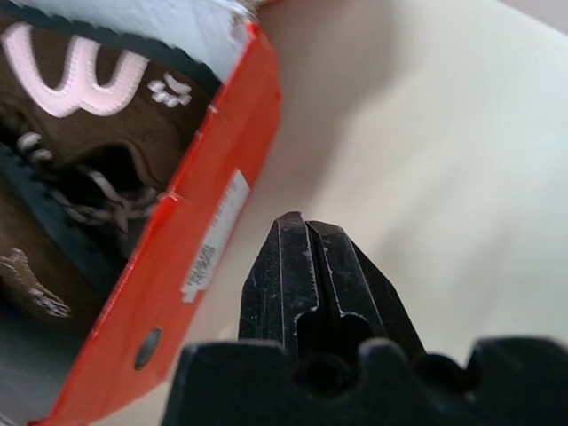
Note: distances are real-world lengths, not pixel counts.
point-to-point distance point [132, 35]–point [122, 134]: 2 inches
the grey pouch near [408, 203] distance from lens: grey pouch not found
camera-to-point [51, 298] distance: 5 inches
